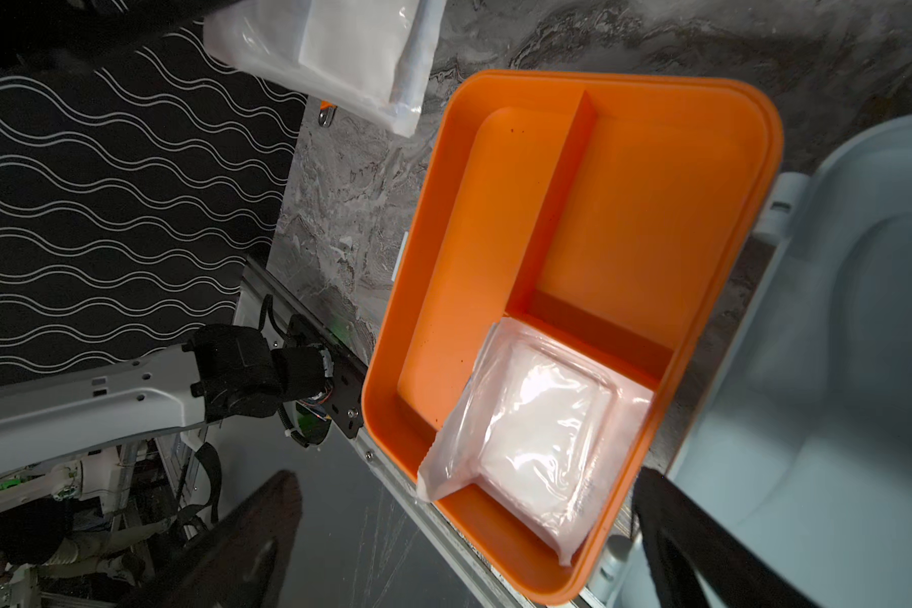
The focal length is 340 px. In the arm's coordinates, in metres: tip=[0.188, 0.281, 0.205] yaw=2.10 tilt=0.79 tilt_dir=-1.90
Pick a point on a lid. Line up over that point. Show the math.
Lid: at (826, 461)
Going straight down, the gripper lands at: (574, 423)
Offset right in the picture ≈ 0.092 m
Offset up in the picture ≈ -0.003 m
Picture right, in the arm's axes = (cos(yaw), sin(yaw)) = (cos(2.10), sin(2.10)) = (-0.505, 0.863)
Picture up, in the arm's axes = (-sin(yaw), cos(yaw)) = (-0.863, -0.505)
Move = offset right * picture right + offset up * picture up = 0.092 * (-0.505, 0.863) + (-0.003) * (-0.863, -0.505) = (-0.044, 0.081) m
Target = tip + move = (0.188, 0.281) + (-0.044, 0.081) = (0.144, 0.362) m
Length of the move = sqrt((-0.044)^2 + 0.081^2) = 0.092 m
Lined up before the move (within 0.02 m)? 0.092 >= 0.02, so no
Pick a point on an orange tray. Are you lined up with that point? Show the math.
Orange tray: at (599, 182)
Going straight down, the gripper lands at: (574, 423)
Offset right in the picture ≈ 0.016 m
Offset up in the picture ≈ 0.113 m
Picture right, in the arm's axes = (cos(yaw), sin(yaw)) = (cos(2.10), sin(2.10)) = (-0.505, 0.863)
Picture up, in the arm's axes = (-sin(yaw), cos(yaw)) = (-0.863, -0.505)
Move = offset right * picture right + offset up * picture up = 0.016 * (-0.505, 0.863) + 0.113 * (-0.863, -0.505) = (-0.106, -0.043) m
Target = tip + move = (0.188, 0.281) + (-0.106, -0.043) = (0.082, 0.238) m
Length of the move = sqrt((-0.106)^2 + (-0.043)^2) = 0.114 m
Lined up (within 0.02 m)? 0.114 >= 0.02, so no
